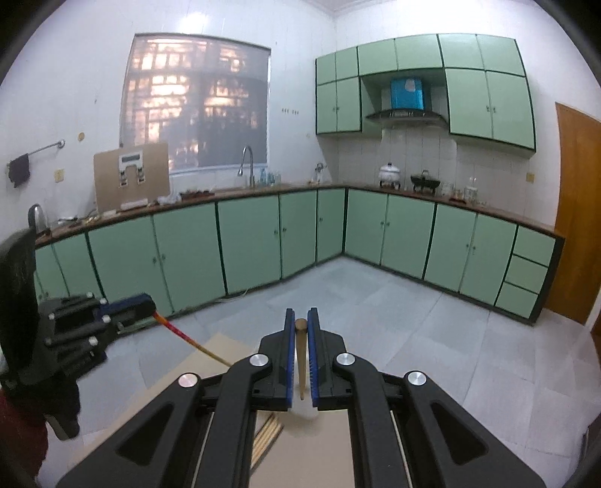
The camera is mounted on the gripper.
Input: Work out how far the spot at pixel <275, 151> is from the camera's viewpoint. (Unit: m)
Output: Seen from the camera, the spot at pixel <275, 151> lies at a depth of 2.20 metres.
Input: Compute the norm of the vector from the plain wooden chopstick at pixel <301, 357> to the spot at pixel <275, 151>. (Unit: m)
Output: The distance from the plain wooden chopstick at pixel <301, 357> to the spot at pixel <275, 151> is 2.38 metres.
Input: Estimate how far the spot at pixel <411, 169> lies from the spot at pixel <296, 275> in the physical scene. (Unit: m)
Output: The spot at pixel <296, 275> and the spot at pixel <411, 169> are 1.68 metres apart.
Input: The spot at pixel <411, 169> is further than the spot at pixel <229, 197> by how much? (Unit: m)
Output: Along the optical axis, the spot at pixel <411, 169> is offset behind the spot at pixel <229, 197> by 0.73 metres.
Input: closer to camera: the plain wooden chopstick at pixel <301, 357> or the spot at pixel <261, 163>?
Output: Measured from the camera, the closer of the plain wooden chopstick at pixel <301, 357> and the spot at pixel <261, 163> is the plain wooden chopstick at pixel <301, 357>.
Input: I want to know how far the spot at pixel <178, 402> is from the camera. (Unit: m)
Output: Measured from the camera, the spot at pixel <178, 402> is 0.05 metres away.
